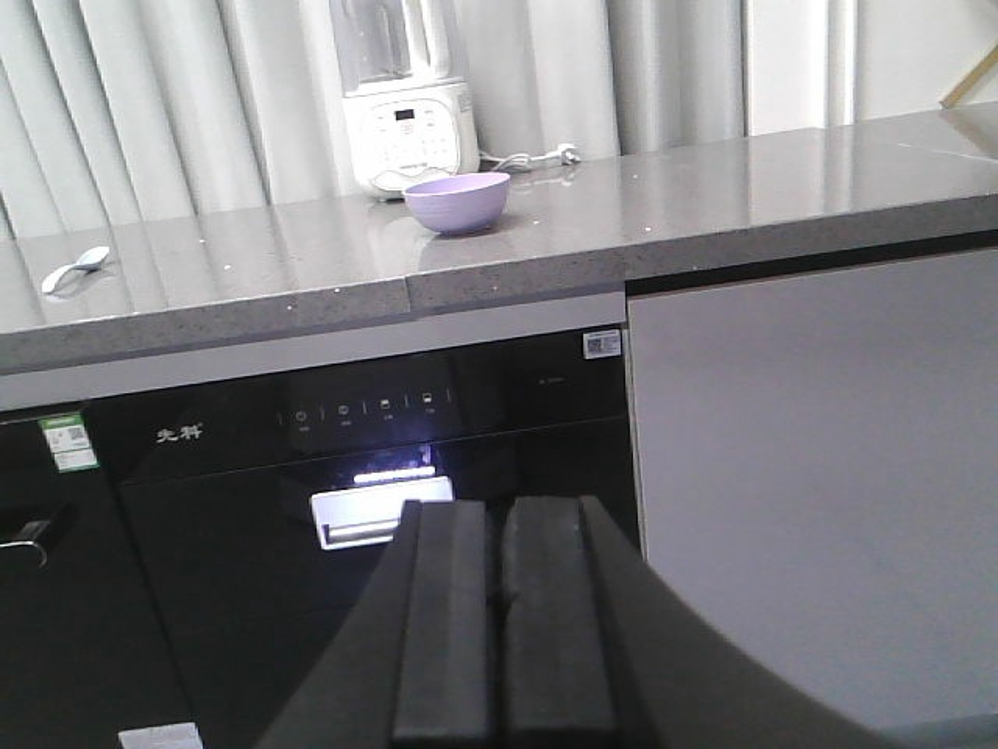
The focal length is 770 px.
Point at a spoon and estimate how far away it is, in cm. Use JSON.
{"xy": [95, 256], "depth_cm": 105.0}
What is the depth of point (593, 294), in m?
0.822
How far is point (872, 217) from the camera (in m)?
0.804
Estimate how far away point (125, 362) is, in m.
0.829
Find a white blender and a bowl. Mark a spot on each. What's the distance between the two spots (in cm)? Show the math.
White blender: at (407, 97), depth ≈ 117.2 cm
Bowl: at (459, 203), depth ≈ 90.2 cm
Offset across the image ≈ 23.1 cm
Depth offset = 117.2 - 90.2 = 27.0 cm
Total distance = √(offset across the image² + depth offset²) = √(23.1² + 27.0²) = 35.5 cm
